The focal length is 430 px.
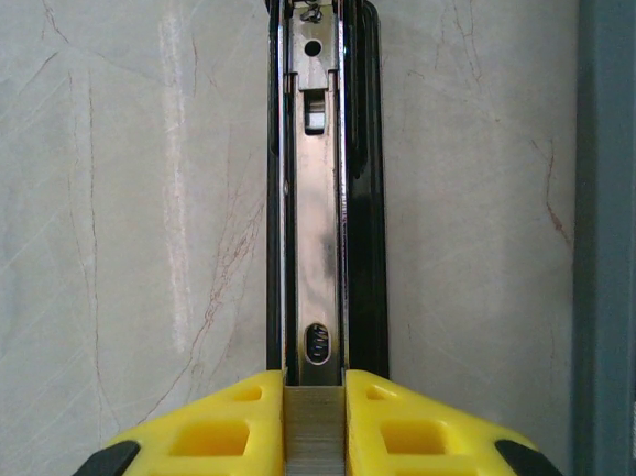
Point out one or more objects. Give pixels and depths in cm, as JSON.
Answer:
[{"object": "stapler", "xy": [316, 189], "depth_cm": 10.3}]

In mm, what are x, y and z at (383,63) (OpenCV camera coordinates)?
(19, -52, 127)

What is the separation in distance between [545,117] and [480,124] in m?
0.02

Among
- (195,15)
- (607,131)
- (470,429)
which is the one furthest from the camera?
(195,15)

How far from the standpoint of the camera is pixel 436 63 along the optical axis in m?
0.12

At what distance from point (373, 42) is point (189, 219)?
0.253ft

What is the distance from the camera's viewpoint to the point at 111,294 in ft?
0.46

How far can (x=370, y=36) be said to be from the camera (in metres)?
0.12

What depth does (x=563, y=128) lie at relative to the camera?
0.12 m

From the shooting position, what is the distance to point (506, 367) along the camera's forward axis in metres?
0.12

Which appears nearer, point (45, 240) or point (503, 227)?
point (503, 227)

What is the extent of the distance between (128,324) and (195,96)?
77 millimetres

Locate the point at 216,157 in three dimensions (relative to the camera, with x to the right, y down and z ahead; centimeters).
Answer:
(-3.2, -2.5, 13.5)

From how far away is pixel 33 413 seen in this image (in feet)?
0.48

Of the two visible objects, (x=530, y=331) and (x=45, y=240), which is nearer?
(x=530, y=331)

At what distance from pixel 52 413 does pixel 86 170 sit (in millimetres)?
84

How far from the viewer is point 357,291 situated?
11.7 cm

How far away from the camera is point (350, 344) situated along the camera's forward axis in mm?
115
